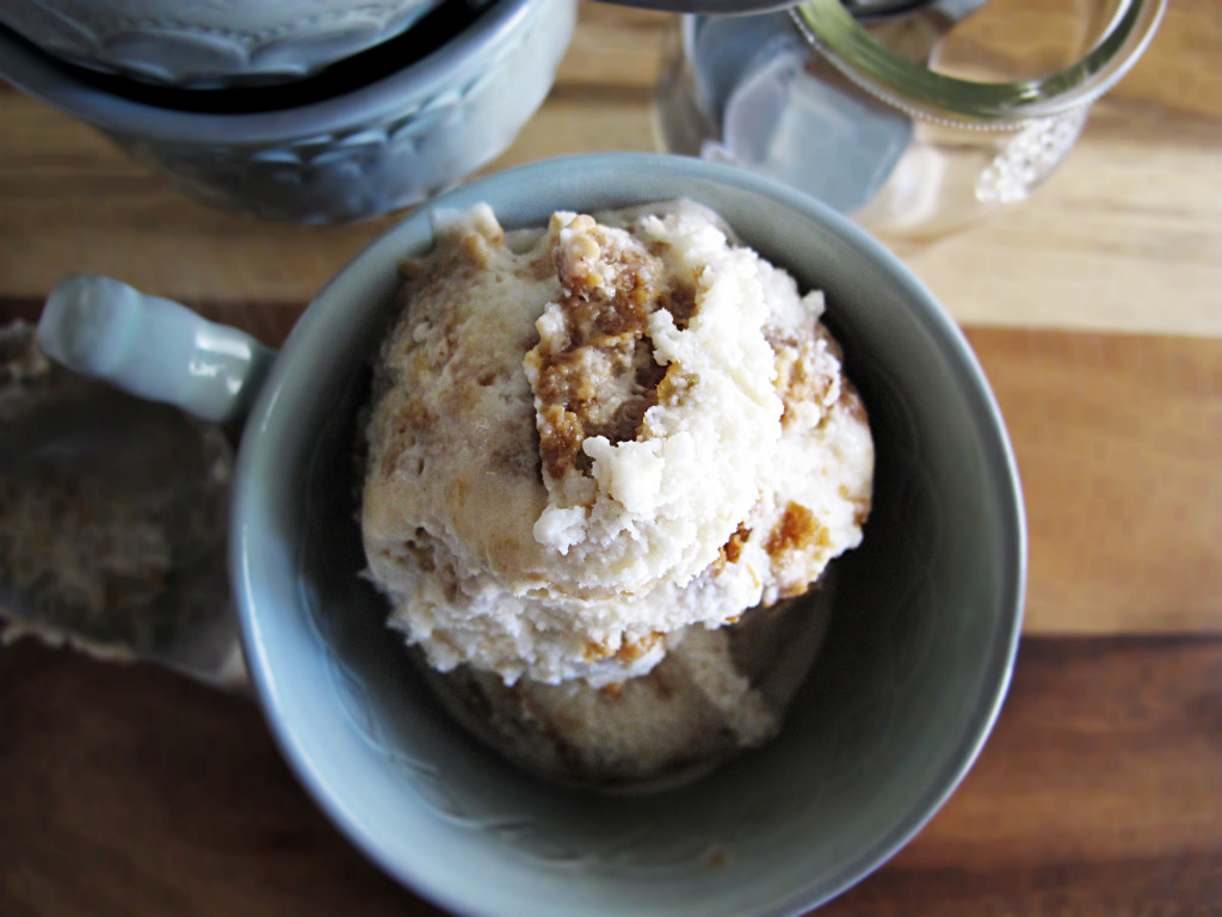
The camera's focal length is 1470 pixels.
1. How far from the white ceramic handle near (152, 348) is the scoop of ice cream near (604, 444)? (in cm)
approximately 5.6 centimetres
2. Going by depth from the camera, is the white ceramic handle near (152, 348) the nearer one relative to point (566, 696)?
yes
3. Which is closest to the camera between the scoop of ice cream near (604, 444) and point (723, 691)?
the scoop of ice cream near (604, 444)
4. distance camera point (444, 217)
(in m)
approximately 0.196 metres
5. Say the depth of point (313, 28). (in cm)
approximately 16.9 centimetres
